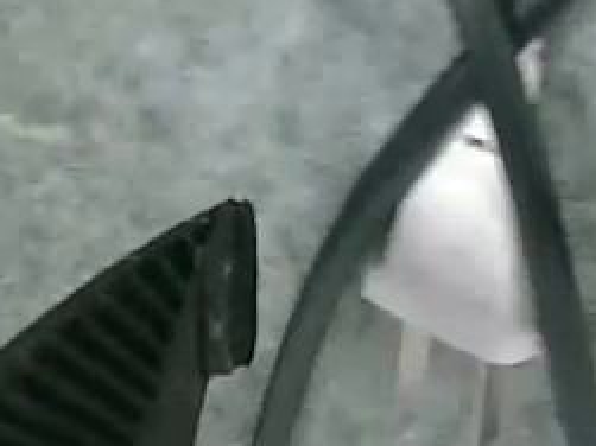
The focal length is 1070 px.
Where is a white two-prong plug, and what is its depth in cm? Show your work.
Position in the image: (452, 281)
Opposite edges: (370, 299), (523, 268)
Size in pixels = sqrt((523 - 370)^2 + (299 - 268)^2) = 156 px
Real size ≈ 2.2 cm
Distance = focal length * real size / size in pixels = 1070 * 2.2 / 156 = 15.1 cm
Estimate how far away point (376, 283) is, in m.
0.148
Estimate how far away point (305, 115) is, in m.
0.139
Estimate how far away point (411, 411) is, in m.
0.160
